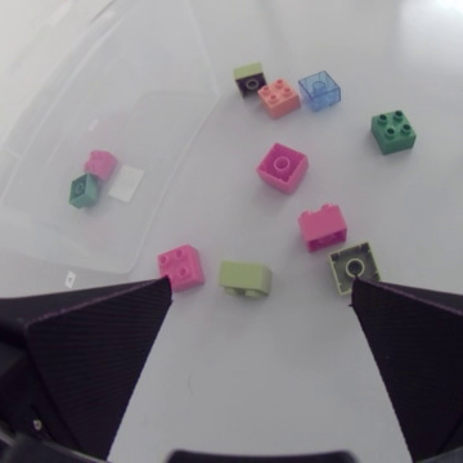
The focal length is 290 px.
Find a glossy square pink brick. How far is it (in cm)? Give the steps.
Position in the image: (179, 263)
Edges: (174, 249), (187, 288)
Apparent span = sqrt((187 - 174)^2 + (288 - 249)^2) = 41 px
Actual span ≈ 3.4 cm
Distance from the camera = focal length * actual span / apparent span = 290 * 3.4 / 41 = 24.0 cm
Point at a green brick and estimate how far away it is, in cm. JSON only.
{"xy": [391, 127], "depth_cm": 22.5}
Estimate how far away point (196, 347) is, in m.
0.218
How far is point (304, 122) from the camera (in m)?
0.275
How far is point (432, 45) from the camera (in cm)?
27.8
